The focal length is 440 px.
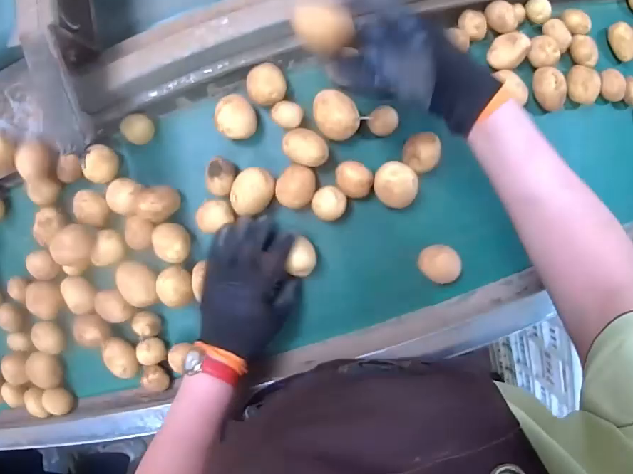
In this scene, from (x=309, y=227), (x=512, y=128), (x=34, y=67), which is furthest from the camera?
(x=309, y=227)

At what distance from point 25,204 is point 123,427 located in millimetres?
383

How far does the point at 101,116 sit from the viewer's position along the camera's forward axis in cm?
53.1

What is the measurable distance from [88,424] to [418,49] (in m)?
0.66

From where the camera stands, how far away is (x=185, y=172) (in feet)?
1.94

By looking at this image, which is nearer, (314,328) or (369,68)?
(369,68)

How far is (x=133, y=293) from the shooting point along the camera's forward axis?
1.811 feet

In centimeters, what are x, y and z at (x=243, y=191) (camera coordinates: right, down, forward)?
(-9.1, -5.7, 54.0)

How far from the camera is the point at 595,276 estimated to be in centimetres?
32.3

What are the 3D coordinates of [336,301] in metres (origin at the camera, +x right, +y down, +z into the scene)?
(0.028, 0.092, 0.622)

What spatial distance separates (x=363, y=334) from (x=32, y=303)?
0.49m

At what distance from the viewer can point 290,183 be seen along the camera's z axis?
0.54 m

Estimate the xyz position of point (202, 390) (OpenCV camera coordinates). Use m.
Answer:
(-0.124, 0.170, 0.454)

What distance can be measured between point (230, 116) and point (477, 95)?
0.30 metres

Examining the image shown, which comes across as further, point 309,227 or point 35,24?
point 309,227

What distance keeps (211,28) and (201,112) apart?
5.22 inches

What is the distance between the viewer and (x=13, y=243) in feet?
1.96

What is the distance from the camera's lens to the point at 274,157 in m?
0.60

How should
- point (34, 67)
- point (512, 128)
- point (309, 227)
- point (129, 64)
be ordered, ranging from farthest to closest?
point (309, 227)
point (129, 64)
point (34, 67)
point (512, 128)

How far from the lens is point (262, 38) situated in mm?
493

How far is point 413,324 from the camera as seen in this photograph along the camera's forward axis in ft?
1.92

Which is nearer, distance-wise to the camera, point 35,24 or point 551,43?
point 35,24

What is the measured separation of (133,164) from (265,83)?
228 millimetres
